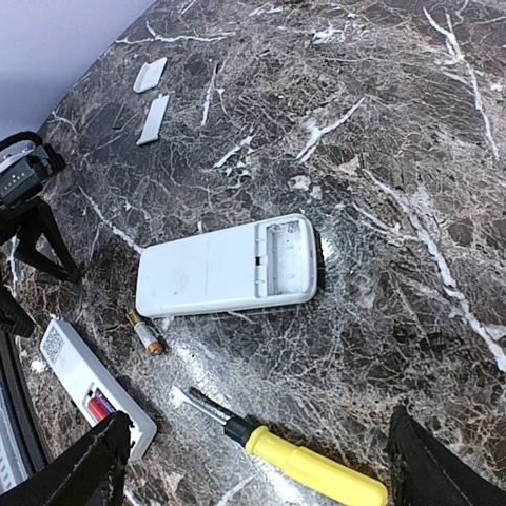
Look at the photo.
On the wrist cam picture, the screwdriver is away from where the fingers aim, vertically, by 8.4 centimetres down.
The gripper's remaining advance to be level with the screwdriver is 3.3 centimetres.
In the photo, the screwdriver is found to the right of the gripper.
